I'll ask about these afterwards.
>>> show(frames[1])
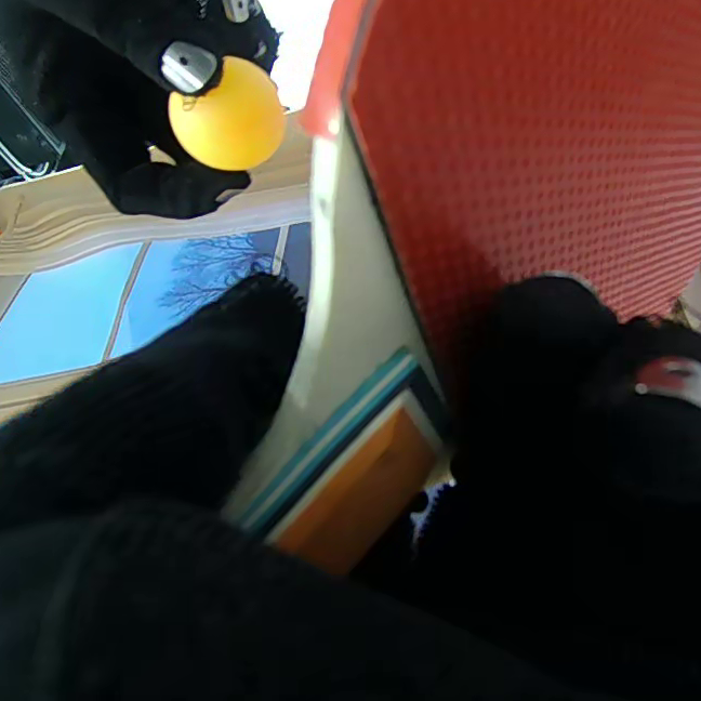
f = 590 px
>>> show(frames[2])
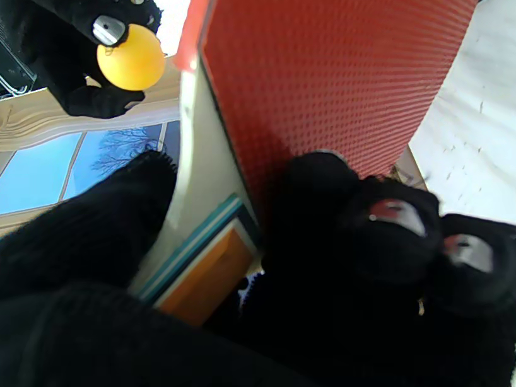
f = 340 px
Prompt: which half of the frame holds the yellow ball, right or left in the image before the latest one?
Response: left

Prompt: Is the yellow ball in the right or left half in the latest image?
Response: left

